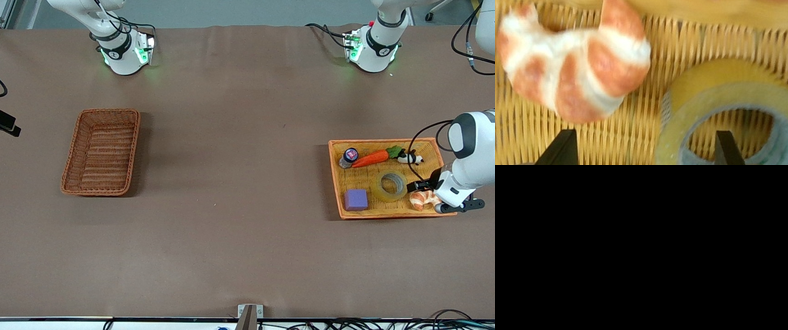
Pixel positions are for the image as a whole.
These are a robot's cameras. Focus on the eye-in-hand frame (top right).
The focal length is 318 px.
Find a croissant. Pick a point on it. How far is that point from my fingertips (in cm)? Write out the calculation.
Where the fingertips would meet: at (645, 155), depth: about 16.4 cm
Croissant: at (573, 61), depth: about 20.0 cm
Ahead = object depth - fingertip depth = 20.0 - 16.4 = 3.6 cm
Right of the fingertips: about -4.8 cm
Down from the fingertips: about -4.6 cm
Distance = sqrt(ahead^2 + right^2 + down^2) = sqrt(3.6^2 + (-4.8)^2 + (-4.6)^2) = 7.6 cm
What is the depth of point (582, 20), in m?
0.234
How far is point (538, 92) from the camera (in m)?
0.203
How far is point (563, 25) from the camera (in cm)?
23.4
